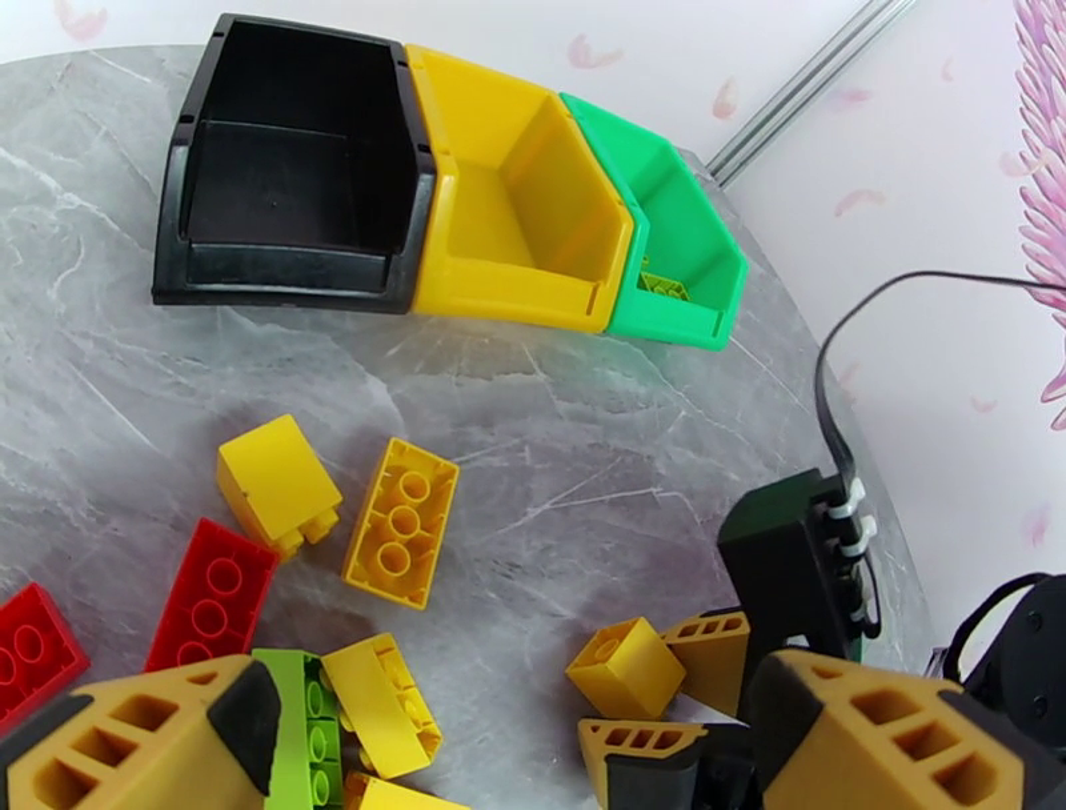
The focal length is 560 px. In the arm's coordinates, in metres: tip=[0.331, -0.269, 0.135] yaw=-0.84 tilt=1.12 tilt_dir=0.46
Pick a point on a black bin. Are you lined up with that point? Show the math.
Black bin: at (301, 179)
Spot straight below the gripper: (376, 707)
Error right in the picture ≈ -0.081 m
Error up in the picture ≈ 0.268 m
Picture right, in the arm's axes = (cos(yaw), sin(yaw)) = (cos(-0.84), sin(-0.84)) = (0.667, -0.745)
Picture up, in the arm's axes = (-sin(yaw), cos(yaw)) = (0.745, 0.667)
Move = error right × picture right + error up × picture up = -0.081 × (0.667, -0.745) + 0.268 × (0.745, 0.667) = (0.146, 0.239) m
New position = tip + move = (0.331, -0.269) + (0.146, 0.239) = (0.477, -0.030) m
Length of the move = √(0.146² + 0.239²) = 0.280 m
Lined up (within 0.02 m)? 0.280 ≥ 0.02, so no
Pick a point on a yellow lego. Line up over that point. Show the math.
Yellow lego: at (275, 485)
Spot straight below the gripper: (376, 707)
Error right in the picture ≈ -0.043 m
Error up in the picture ≈ 0.070 m
Picture right, in the arm's axes = (cos(yaw), sin(yaw)) = (cos(-0.84), sin(-0.84)) = (0.667, -0.745)
Picture up, in the arm's axes = (-sin(yaw), cos(yaw)) = (0.745, 0.667)
Move = error right × picture right + error up × picture up = -0.043 × (0.667, -0.745) + 0.070 × (0.745, 0.667) = (0.023, 0.079) m
New position = tip + move = (0.331, -0.269) + (0.023, 0.079) = (0.354, -0.190) m
Length of the move = √(0.023² + 0.079²) = 0.082 m
Lined up before the move (within 0.02 m)? 0.082 ≥ 0.02, so no
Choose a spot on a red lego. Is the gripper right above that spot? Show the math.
Red lego: at (224, 577)
Spot straight below the gripper: (376, 707)
Error right in the picture ≈ -0.055 m
Error up in the picture ≈ 0.036 m
Picture right, in the arm's axes = (cos(yaw), sin(yaw)) = (cos(-0.84), sin(-0.84)) = (0.667, -0.745)
Picture up, in the arm's axes = (-sin(yaw), cos(yaw)) = (0.745, 0.667)
Move = error right × picture right + error up × picture up = -0.055 × (0.667, -0.745) + 0.036 × (0.745, 0.667) = (-0.010, 0.065) m
New position = tip + move = (0.331, -0.269) + (-0.010, 0.065) = (0.321, -0.204) m
Length of the move = √((-0.010)² + 0.065²) = 0.066 m
Lined up (within 0.02 m)? 0.066 ≥ 0.02, so no
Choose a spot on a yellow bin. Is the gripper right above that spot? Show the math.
Yellow bin: at (531, 225)
Spot straight below the gripper: (376, 707)
Error right in the picture ≈ 0.071 m
Error up in the picture ≈ 0.296 m
Picture right, in the arm's axes = (cos(yaw), sin(yaw)) = (cos(-0.84), sin(-0.84)) = (0.667, -0.745)
Picture up, in the arm's axes = (-sin(yaw), cos(yaw)) = (0.745, 0.667)
Move = error right × picture right + error up × picture up = 0.071 × (0.667, -0.745) + 0.296 × (0.745, 0.667) = (0.268, 0.145) m
New position = tip + move = (0.331, -0.269) + (0.268, 0.145) = (0.599, -0.124) m
Length of the move = √(0.268² + 0.145²) = 0.305 m
Lined up (within 0.02 m)? 0.305 ≥ 0.02, so no
